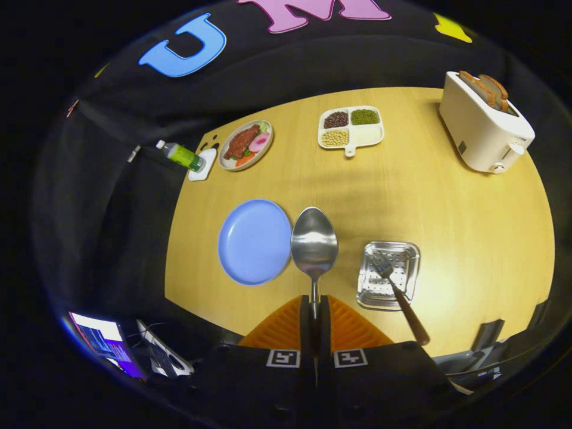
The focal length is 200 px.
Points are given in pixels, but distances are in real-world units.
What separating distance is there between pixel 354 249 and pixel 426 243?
12.7 centimetres

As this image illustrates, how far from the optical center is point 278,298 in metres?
0.36

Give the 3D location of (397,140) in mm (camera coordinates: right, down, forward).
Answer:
(235, -192, 347)

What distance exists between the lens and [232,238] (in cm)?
46.2

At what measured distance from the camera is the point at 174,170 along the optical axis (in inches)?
37.80

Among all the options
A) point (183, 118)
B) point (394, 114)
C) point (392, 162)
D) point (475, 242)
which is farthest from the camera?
point (183, 118)

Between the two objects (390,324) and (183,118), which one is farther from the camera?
(183,118)

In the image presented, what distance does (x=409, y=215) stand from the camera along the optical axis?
28.8 centimetres

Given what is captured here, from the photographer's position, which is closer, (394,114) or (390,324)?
(390,324)

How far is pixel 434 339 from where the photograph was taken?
0.18 m

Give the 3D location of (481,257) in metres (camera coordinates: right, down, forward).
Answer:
(0.319, 0.079, 0.193)

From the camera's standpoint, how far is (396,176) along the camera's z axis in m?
0.32

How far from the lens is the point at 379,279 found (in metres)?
0.27

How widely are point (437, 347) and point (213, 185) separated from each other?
73.8cm

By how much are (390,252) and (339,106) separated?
1.582 feet

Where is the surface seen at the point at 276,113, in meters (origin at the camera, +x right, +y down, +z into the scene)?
(-0.046, -0.402, 0.597)

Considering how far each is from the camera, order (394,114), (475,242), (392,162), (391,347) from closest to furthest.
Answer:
(391,347) < (475,242) < (392,162) < (394,114)

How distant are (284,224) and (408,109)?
0.46 m

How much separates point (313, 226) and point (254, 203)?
1.077 ft

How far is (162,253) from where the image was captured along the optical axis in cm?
90.9

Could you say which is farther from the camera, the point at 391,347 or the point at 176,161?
the point at 176,161

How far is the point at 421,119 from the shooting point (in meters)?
0.33

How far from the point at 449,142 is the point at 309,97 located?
1.581ft
